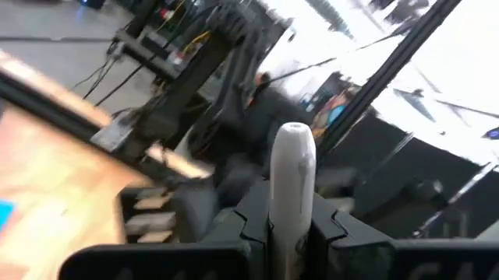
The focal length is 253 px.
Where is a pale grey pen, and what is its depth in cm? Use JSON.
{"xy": [291, 168], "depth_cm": 6.5}
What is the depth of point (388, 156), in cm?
298.3
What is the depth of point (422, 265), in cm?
3.5
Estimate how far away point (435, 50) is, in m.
3.284
